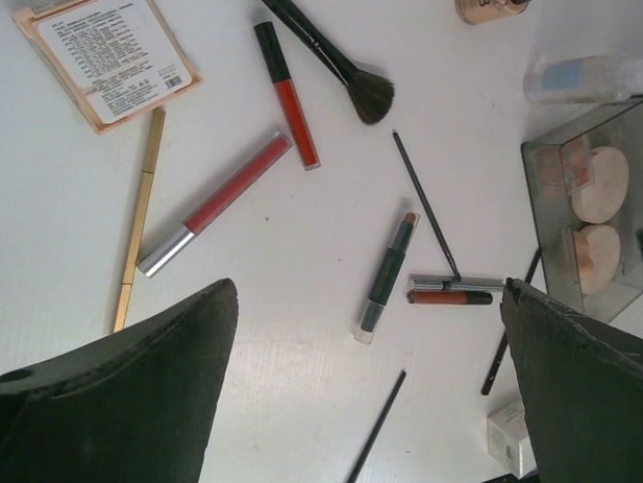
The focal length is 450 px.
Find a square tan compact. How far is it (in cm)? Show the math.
Position in the image: (102, 39)
Endpoints: (58, 77), (160, 15)
Size in pixels = √((160 − 58)² + (77 − 15)²) = 119 px
Actual size ≈ 6.7 cm
Distance = focal length × actual size ÷ size in pixels = 450 × 6.7 ÷ 119 = 25.3 cm
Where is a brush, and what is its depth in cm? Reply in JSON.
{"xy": [369, 87], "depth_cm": 33.9}
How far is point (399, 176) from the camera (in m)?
0.39
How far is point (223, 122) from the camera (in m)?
0.30
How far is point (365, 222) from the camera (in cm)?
38.0
